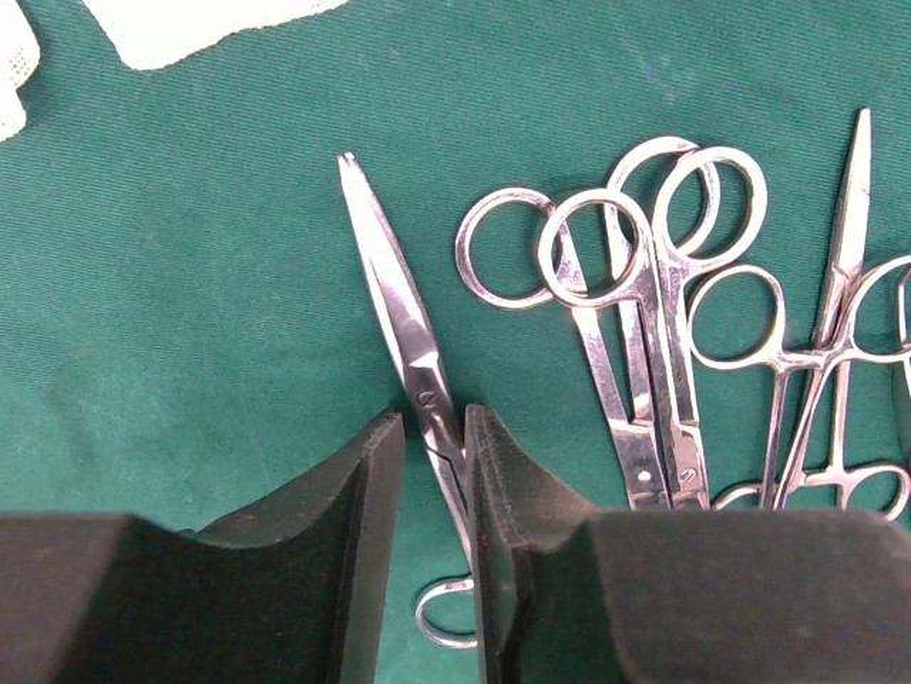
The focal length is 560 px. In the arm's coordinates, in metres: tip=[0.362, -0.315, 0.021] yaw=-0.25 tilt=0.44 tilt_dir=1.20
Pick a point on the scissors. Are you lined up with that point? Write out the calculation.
Scissors: at (413, 345)
Where the gripper would land: (433, 418)
Gap right in the image ≈ -0.004 m
Gap up in the image ≈ 0.024 m
Image right, in the arm's axes = (cos(yaw), sin(yaw)) = (cos(-0.25), sin(-0.25)) = (0.969, -0.247)
Image up, in the arm's axes = (-sin(yaw), cos(yaw)) = (0.247, 0.969)
Move = gap right * image right + gap up * image up = -0.004 * (0.969, -0.247) + 0.024 * (0.247, 0.969) = (0.002, 0.024) m
Goal = tip + move = (0.362, -0.315) + (0.002, 0.024) = (0.364, -0.291) m
Length of the move = sqrt(0.002^2 + 0.024^2) = 0.024 m
Lined up (within 0.02 m)? 0.024 >= 0.02, so no
